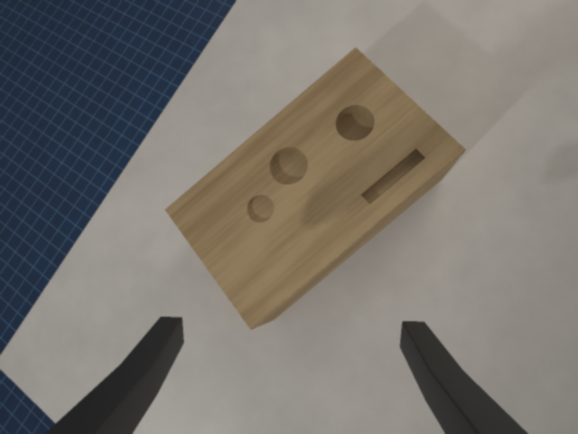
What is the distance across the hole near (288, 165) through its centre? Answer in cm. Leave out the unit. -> 2.2
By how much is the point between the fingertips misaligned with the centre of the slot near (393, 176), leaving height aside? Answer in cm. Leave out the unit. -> 8.9
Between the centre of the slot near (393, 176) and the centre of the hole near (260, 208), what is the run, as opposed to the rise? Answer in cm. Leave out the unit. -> 7.5
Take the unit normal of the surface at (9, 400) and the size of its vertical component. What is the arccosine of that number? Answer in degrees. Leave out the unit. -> 0
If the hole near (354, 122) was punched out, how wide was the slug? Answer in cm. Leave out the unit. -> 2.2
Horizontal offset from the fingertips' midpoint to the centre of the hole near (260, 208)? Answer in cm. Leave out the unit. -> 6.6
